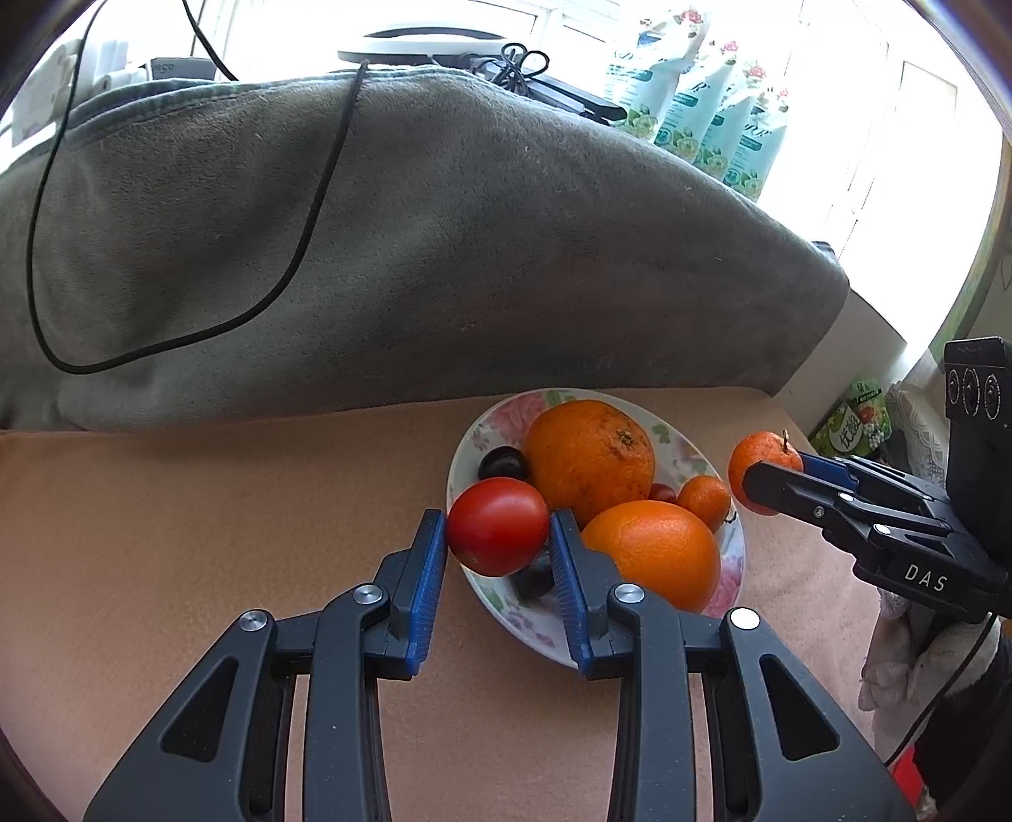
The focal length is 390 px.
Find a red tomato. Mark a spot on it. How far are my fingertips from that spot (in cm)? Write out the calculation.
Where the fingertips would meet: pixel (498, 521), depth ≈ 13.1 cm
Red tomato: pixel (497, 523), depth ≈ 10.8 cm
Ahead = object depth - fingertip depth = 10.8 - 13.1 = -2.3 cm
Right of the fingertips ≈ 0.0 cm
Down from the fingertips ≈ -0.5 cm
Total distance = √(ahead² + right² + down²) = √((-2.3)² + 0.0² + (-0.5)²) = 2.4 cm
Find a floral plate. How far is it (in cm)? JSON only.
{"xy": [536, 623], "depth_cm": 14.9}
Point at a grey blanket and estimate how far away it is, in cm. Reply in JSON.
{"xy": [497, 241], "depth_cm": 16.1}
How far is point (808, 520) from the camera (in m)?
0.12
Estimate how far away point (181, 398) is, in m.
0.15
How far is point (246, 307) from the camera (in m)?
0.15
